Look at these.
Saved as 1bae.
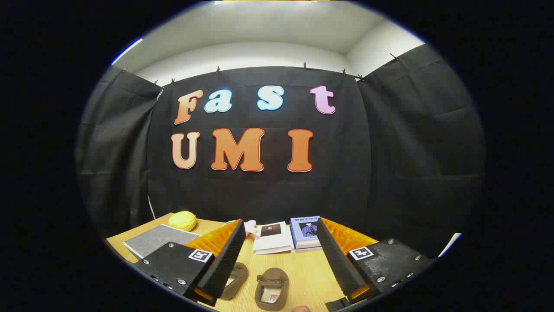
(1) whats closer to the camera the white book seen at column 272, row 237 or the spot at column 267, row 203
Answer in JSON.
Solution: {"result": "white book seen at column 272, row 237"}
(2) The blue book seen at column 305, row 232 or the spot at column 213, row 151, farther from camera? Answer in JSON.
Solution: {"result": "spot at column 213, row 151"}
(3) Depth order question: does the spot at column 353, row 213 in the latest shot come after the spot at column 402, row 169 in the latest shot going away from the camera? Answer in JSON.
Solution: {"result": true}
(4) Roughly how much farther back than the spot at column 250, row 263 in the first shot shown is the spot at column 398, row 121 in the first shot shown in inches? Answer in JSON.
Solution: {"result_in": 10.3}
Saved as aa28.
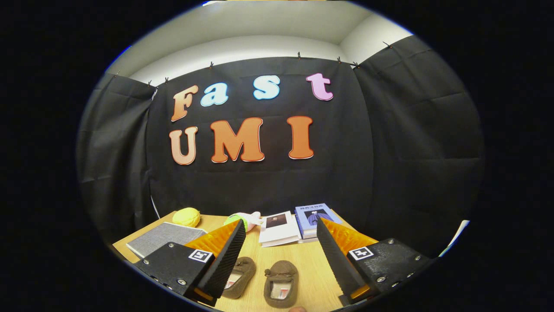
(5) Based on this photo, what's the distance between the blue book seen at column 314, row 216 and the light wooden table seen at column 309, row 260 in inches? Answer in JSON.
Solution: {"result_in": 8.6}
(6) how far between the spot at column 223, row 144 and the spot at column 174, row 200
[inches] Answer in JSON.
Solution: {"result_in": 26.8}
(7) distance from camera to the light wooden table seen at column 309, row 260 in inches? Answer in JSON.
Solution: {"result_in": 14.4}
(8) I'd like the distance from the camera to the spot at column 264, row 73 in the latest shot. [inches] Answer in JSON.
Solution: {"result_in": 32.9}
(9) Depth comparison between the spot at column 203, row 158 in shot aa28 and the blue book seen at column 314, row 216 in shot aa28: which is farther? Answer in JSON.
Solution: {"result": "spot at column 203, row 158 in shot aa28"}
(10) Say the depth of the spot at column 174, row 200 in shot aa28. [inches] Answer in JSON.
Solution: {"result_in": 33.9}
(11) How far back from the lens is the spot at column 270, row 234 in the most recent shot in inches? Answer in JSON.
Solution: {"result_in": 20.2}
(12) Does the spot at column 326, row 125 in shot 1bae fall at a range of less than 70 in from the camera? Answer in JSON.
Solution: {"result": true}
